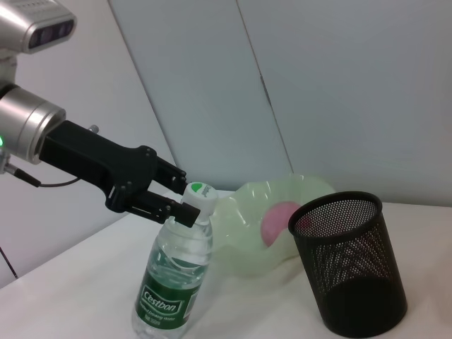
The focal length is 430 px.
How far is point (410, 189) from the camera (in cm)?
55.5
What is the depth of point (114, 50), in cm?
92.0
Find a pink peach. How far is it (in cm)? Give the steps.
Location: (279, 219)
Edges: (263, 240), (288, 201)
Span in pixels = √((288 - 263)² + (240 - 201)²) = 46 px
True span ≈ 5.9 cm
Distance = focal length × true span / span in pixels = 430 × 5.9 / 46 = 55.2 cm
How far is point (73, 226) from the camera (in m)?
0.888
